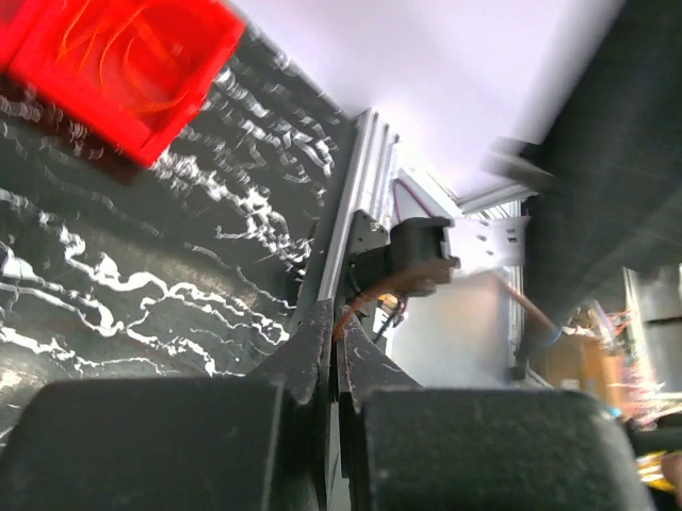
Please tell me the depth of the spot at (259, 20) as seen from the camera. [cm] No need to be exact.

57 cm.

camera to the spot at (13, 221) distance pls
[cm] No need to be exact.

31 cm.

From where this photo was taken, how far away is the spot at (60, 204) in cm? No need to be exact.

34 cm.

